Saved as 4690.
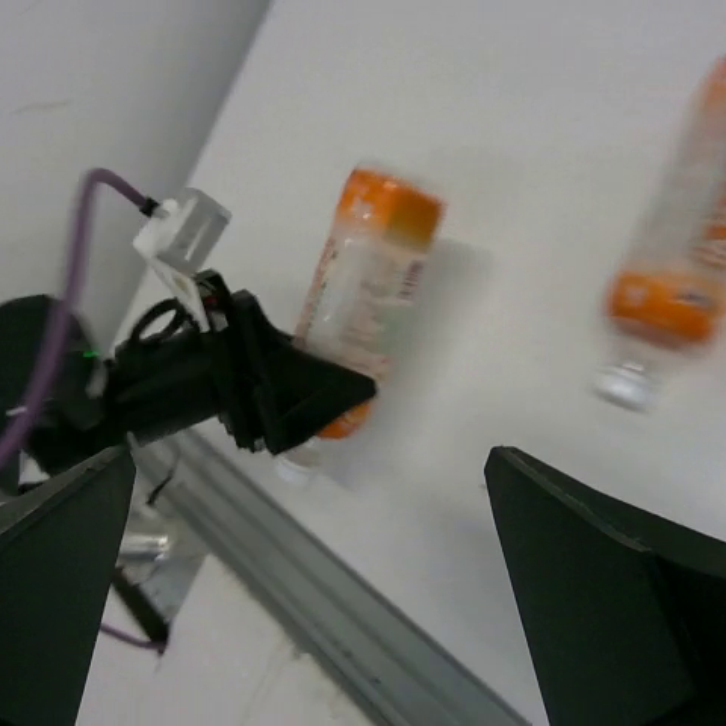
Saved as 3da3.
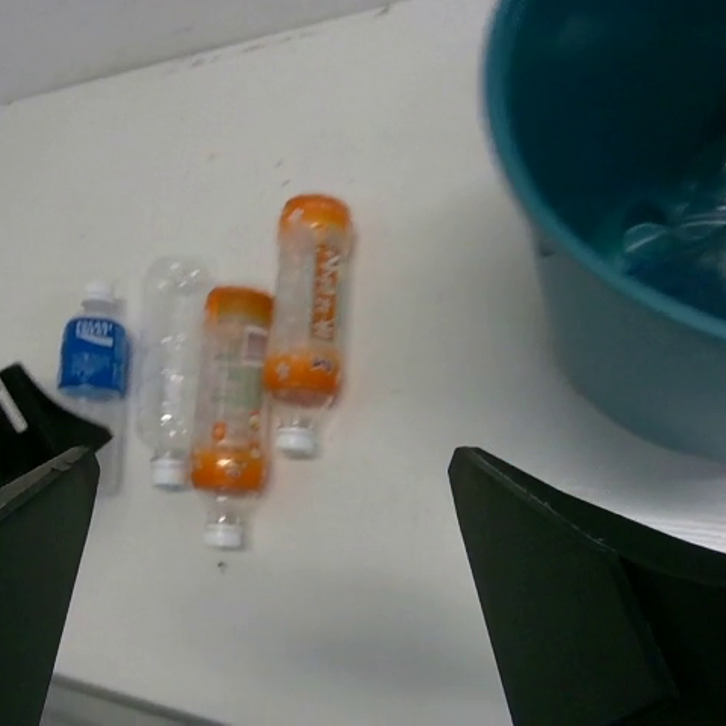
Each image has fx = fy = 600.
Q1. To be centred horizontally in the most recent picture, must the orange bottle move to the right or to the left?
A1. Right

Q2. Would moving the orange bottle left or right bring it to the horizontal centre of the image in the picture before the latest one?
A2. Left

